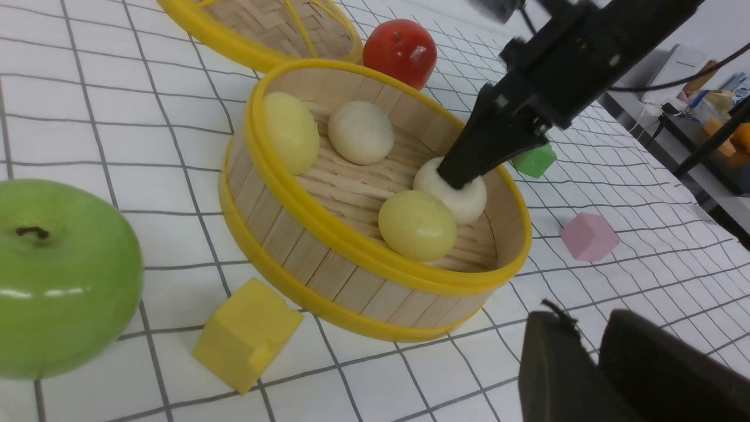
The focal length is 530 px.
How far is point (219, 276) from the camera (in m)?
0.30
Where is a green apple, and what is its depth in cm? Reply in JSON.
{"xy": [71, 261], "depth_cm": 19.4}
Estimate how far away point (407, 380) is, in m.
0.32
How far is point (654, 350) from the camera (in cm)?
9.8
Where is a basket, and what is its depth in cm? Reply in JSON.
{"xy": [300, 217], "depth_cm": 28.7}
